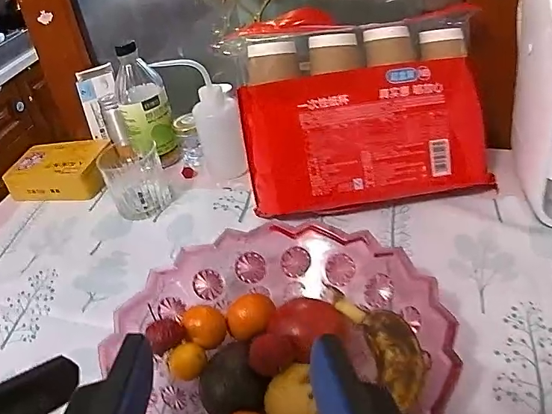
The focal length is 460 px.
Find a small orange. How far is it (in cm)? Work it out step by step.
Pixel: (252, 310)
Edge pixels: (228, 326), (273, 303)
Apparent size = √((273 - 228)² + (326 - 303)²) = 51 px
Physical size ≈ 4.3 cm
Depth = focal length · physical size / apparent size = 460 · 4.3 / 51 = 38.8 cm
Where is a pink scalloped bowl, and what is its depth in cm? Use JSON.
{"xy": [310, 259], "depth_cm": 42.3}
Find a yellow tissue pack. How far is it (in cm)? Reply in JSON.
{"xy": [52, 172], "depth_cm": 67.7}
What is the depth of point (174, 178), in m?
0.670
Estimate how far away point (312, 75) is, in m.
0.462
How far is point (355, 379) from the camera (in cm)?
9.8
